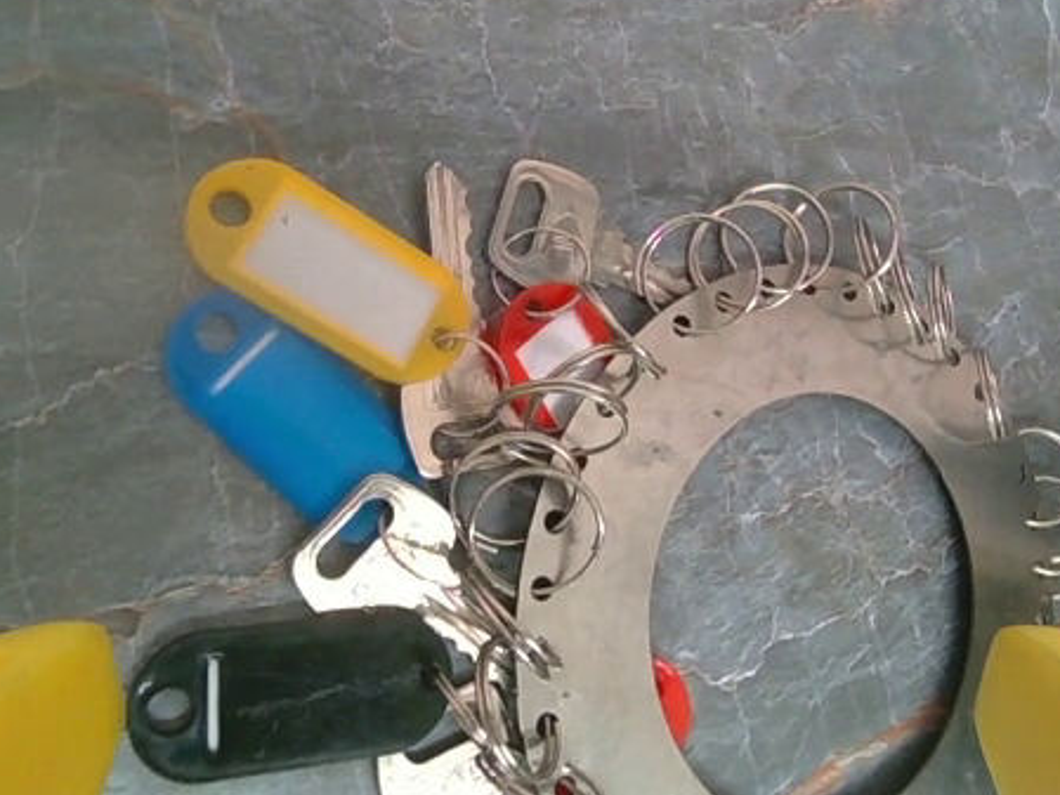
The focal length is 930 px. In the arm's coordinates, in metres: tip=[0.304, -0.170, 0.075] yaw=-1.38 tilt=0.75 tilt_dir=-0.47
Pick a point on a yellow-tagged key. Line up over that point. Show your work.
Yellow-tagged key: at (282, 241)
Going straight down, the gripper lands at: (361, 586)
Error right in the picture: about -0.014 m
Error up in the picture: about 0.055 m
Picture right, in the arm's axes = (cos(yaw), sin(yaw)) = (cos(-1.38), sin(-1.38)) = (0.190, -0.982)
Picture up, in the arm's axes = (-sin(yaw), cos(yaw)) = (0.982, 0.190)
Move = error right * picture right + error up * picture up = -0.014 * (0.190, -0.982) + 0.055 * (0.982, 0.190) = (0.051, 0.024) m
Target = tip + move = (0.304, -0.170) + (0.051, 0.024) = (0.355, -0.146) m
Length of the move = sqrt(0.051^2 + 0.024^2) = 0.056 m
Lined up to begin with (within 0.02 m)? 0.056 >= 0.02, so no
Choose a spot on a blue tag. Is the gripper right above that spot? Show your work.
Blue tag: at (272, 392)
Going straight down, the gripper lands at: (361, 586)
Error right in the picture: about -0.015 m
Error up in the picture: about 0.030 m
Picture right, in the arm's axes = (cos(yaw), sin(yaw)) = (cos(-1.38), sin(-1.38)) = (0.190, -0.982)
Picture up, in the arm's axes = (-sin(yaw), cos(yaw)) = (0.982, 0.190)
Move = error right * picture right + error up * picture up = -0.015 * (0.190, -0.982) + 0.030 * (0.982, 0.190) = (0.027, 0.020) m
Target = tip + move = (0.304, -0.170) + (0.027, 0.020) = (0.331, -0.150) m
Length of the move = sqrt(0.027^2 + 0.020^2) = 0.034 m
Lined up (within 0.02 m)? 0.034 >= 0.02, so no
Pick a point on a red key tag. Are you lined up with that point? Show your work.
Red key tag: at (551, 322)
Going straight down, the gripper lands at: (361, 586)
Error right in the picture: about 0.033 m
Error up in the picture: about 0.044 m
Picture right, in the arm's axes = (cos(yaw), sin(yaw)) = (cos(-1.38), sin(-1.38)) = (0.190, -0.982)
Picture up, in the arm's axes = (-sin(yaw), cos(yaw)) = (0.982, 0.190)
Move = error right * picture right + error up * picture up = 0.033 * (0.190, -0.982) + 0.044 * (0.982, 0.190) = (0.049, -0.024) m
Target = tip + move = (0.304, -0.170) + (0.049, -0.024) = (0.353, -0.194) m
Length of the move = sqrt(0.049^2 + (-0.024)^2) = 0.055 m
Lined up (within 0.02 m)? 0.055 >= 0.02, so no
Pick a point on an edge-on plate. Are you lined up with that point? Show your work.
Edge-on plate: at (796, 347)
Going straight down, the gripper lands at: (361, 586)
Error right in the picture: about 0.089 m
Error up in the picture: about 0.041 m
Picture right, in the arm's axes = (cos(yaw), sin(yaw)) = (cos(-1.38), sin(-1.38)) = (0.190, -0.982)
Picture up, in the arm's axes = (-sin(yaw), cos(yaw)) = (0.982, 0.190)
Move = error right * picture right + error up * picture up = 0.089 * (0.190, -0.982) + 0.041 * (0.982, 0.190) = (0.057, -0.080) m
Target = tip + move = (0.304, -0.170) + (0.057, -0.080) = (0.361, -0.250) m
Length of the move = sqrt(0.057^2 + (-0.080)^2) = 0.098 m
Lined up (within 0.02 m)? 0.098 >= 0.02, so no
